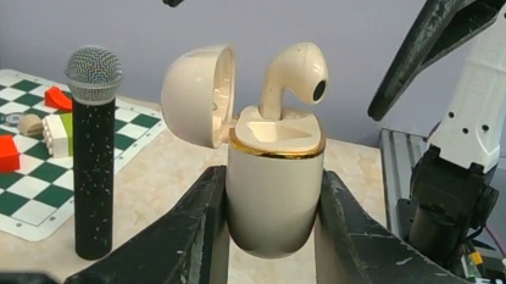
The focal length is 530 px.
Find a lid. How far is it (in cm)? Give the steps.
Pixel: (198, 94)
Opposite edges: (198, 49), (198, 144)
Span in pixels = 144 − 49 = 95 px
Actual span ≈ 2.1 cm
Distance = focal length × actual span ÷ span in pixels = 530 × 2.1 ÷ 95 = 11.7 cm
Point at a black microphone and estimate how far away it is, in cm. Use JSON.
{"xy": [94, 66], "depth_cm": 46.4}
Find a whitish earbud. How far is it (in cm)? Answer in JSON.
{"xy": [298, 72], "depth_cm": 11.7}
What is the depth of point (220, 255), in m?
0.114
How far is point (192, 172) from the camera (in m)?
0.731
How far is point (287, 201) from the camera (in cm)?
11.5
